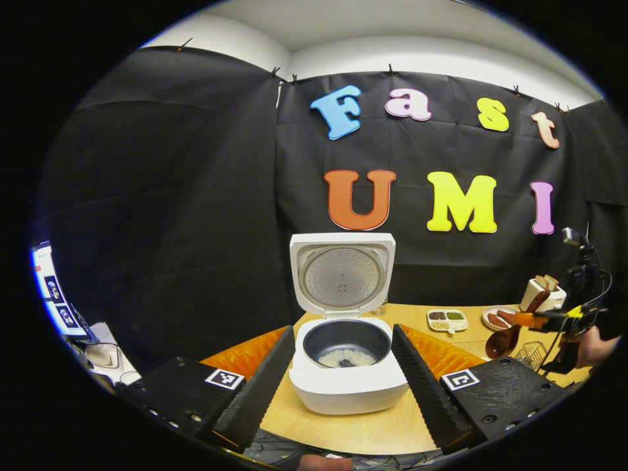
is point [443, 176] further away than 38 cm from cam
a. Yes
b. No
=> a. Yes
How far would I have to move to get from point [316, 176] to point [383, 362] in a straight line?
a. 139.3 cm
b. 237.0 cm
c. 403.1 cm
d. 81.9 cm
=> d. 81.9 cm
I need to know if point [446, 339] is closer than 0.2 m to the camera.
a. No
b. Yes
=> a. No
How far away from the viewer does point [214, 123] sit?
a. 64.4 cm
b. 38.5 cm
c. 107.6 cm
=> a. 64.4 cm
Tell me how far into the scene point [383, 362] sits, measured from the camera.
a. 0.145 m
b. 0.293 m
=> b. 0.293 m
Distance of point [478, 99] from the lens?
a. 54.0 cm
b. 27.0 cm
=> a. 54.0 cm
